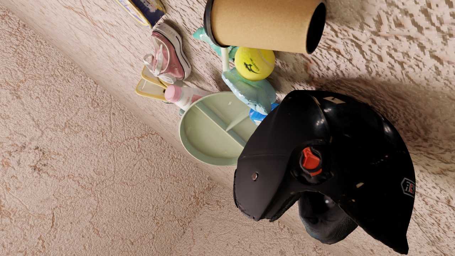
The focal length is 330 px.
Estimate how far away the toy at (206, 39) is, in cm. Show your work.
Edges: (194, 32), (235, 55)
True span: about 8.5 cm
Apparent span = sqrt((235 - 194)^2 + (55 - 32)^2) = 47 px
Distance from the camera = focal length * true span / apparent span = 330 * 8.5 / 47 = 59.7 cm
